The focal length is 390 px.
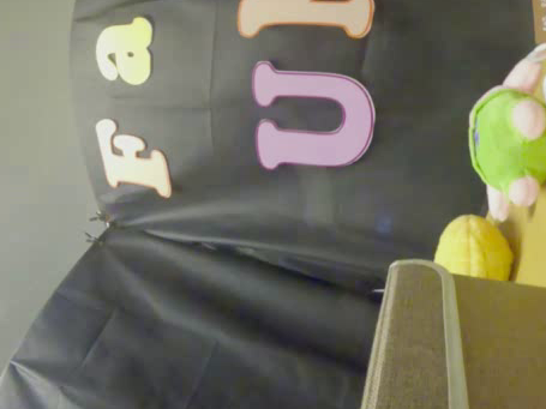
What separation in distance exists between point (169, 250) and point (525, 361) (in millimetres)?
1291

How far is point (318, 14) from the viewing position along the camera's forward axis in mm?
835

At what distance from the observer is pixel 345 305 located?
3.308 feet

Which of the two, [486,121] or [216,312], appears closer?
[486,121]

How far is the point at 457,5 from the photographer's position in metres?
0.692

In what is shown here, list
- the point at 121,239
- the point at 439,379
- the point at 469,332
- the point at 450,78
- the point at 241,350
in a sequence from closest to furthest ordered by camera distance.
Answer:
the point at 439,379 < the point at 469,332 < the point at 450,78 < the point at 241,350 < the point at 121,239

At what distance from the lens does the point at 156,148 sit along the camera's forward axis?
1.257m

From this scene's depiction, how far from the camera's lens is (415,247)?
40.87 inches

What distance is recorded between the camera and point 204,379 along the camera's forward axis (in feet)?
2.877

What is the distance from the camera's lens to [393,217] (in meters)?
1.027

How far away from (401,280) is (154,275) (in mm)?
1120

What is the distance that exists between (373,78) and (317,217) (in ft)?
1.572

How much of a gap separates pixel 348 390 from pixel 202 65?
1.020m

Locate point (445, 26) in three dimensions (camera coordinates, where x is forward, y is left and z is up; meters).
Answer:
(0.731, -0.320, 0.468)

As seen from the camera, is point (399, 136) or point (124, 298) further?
point (124, 298)

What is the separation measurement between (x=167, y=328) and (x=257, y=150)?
0.607m

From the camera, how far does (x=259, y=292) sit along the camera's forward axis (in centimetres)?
111.1

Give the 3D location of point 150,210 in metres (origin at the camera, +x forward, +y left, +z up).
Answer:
(1.427, 0.460, -0.004)

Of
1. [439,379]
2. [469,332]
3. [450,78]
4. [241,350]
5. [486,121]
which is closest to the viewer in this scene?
[439,379]

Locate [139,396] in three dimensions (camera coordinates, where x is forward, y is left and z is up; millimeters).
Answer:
(862, 385, -507)

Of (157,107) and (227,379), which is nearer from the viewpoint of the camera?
(227,379)

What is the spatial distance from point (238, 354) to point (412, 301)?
2.597 feet

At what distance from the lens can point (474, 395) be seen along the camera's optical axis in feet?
0.513
